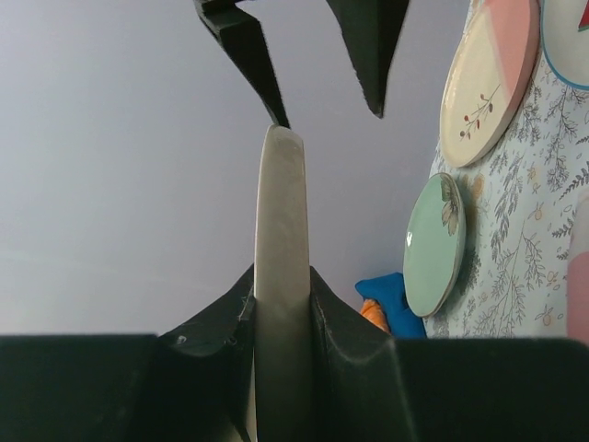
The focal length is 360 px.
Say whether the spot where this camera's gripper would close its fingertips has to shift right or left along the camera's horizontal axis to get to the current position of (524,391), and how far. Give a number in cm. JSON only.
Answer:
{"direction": "right", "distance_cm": 2.1}

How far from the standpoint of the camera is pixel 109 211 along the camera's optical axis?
70.0cm

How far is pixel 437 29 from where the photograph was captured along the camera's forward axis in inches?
22.01

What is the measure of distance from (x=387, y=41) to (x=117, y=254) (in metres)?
0.681

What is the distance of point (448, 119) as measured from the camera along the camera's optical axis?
51.9 centimetres

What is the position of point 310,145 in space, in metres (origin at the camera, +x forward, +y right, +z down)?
(0.630, 0.041, -0.138)

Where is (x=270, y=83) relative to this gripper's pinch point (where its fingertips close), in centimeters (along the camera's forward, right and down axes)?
(4.5, -0.8, -9.4)

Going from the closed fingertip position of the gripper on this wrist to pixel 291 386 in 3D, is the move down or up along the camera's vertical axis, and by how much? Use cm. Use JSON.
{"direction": "down", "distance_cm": 2.3}

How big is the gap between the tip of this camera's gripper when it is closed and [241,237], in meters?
0.552

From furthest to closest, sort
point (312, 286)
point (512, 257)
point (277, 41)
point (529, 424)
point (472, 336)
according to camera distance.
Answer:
point (277, 41) > point (472, 336) > point (512, 257) > point (312, 286) > point (529, 424)

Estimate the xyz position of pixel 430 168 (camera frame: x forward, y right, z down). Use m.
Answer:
(0.617, 0.245, -0.095)

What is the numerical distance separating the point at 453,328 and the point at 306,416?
15.76 inches

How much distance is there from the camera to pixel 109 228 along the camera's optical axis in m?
0.712

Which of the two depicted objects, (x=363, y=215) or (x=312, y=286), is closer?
(x=312, y=286)

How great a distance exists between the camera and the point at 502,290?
341mm

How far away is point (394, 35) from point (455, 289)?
0.336 m

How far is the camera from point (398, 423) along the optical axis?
30 mm

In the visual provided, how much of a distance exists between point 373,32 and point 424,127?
1.437ft

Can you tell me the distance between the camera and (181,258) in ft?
2.363

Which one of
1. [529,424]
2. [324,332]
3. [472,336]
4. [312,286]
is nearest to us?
[529,424]

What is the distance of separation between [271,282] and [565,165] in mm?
292

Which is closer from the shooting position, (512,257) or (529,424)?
(529,424)

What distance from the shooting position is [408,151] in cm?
61.3

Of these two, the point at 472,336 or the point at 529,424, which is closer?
the point at 529,424

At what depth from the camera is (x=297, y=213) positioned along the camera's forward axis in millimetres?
119

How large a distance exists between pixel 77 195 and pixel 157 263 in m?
0.201

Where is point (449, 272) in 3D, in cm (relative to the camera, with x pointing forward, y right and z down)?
(44.1, 19.9, 5.9)
